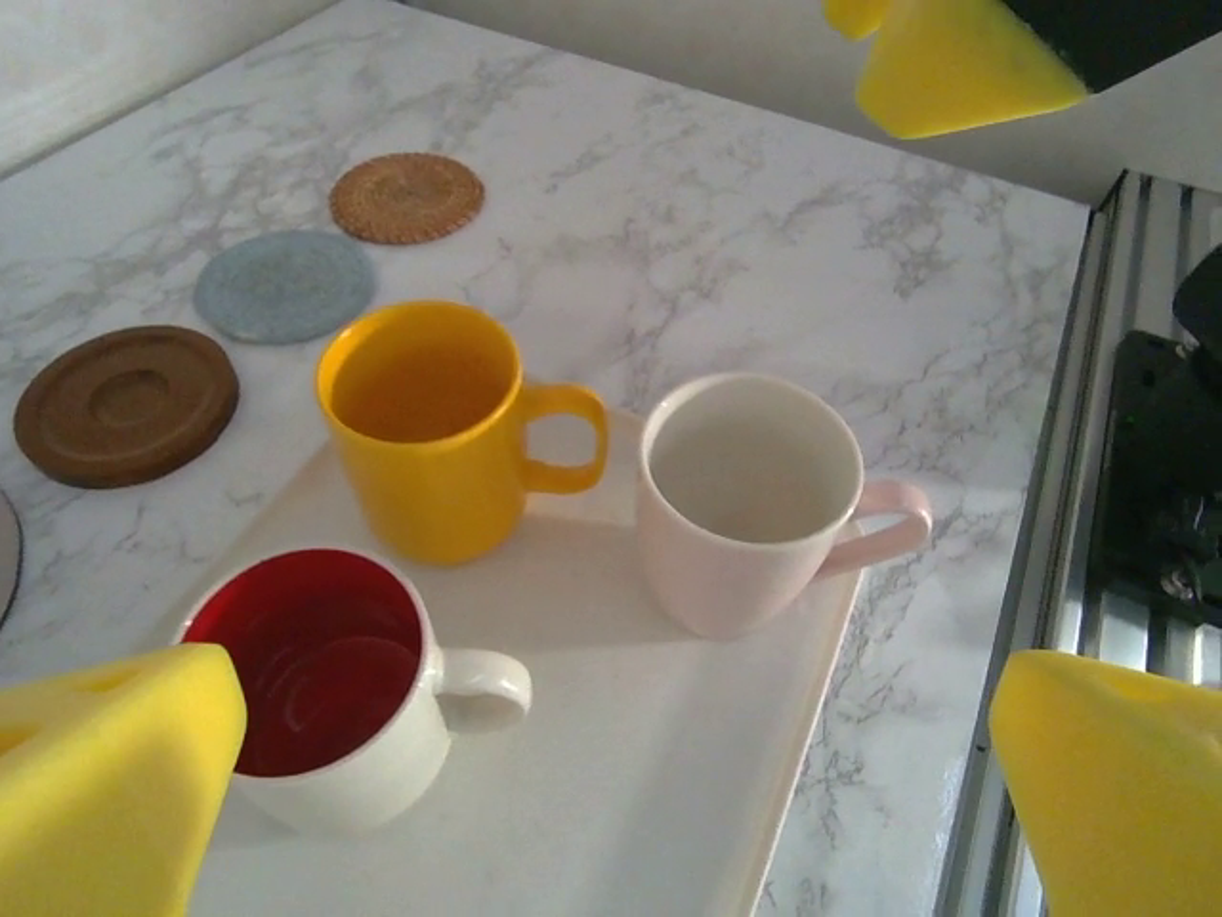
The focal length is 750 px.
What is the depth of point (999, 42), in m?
0.12
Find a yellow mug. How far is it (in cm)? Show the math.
Position in the image: (426, 400)
Edge pixels: (404, 302), (515, 525)
Apparent span = √((515 − 404)² + (525 − 302)²) = 249 px
True span ≈ 11.0 cm
Distance from the camera = focal length × true span / apparent span = 750 × 11.0 / 249 = 33.1 cm
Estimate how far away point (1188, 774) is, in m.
0.07
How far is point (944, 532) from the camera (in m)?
0.38
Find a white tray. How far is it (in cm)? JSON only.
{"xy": [634, 801], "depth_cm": 29.3}
